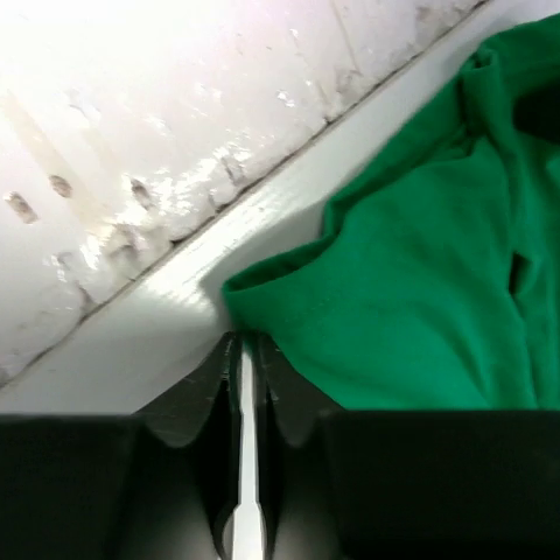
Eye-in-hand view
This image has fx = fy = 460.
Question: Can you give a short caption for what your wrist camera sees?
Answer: Gripper at the edge of a green cloth

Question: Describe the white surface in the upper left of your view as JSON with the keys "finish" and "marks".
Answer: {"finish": "glossy", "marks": "dents, chips and brownish spots"}

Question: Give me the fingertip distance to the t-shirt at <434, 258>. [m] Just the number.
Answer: 0.088

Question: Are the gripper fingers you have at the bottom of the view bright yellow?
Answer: No, they're black.

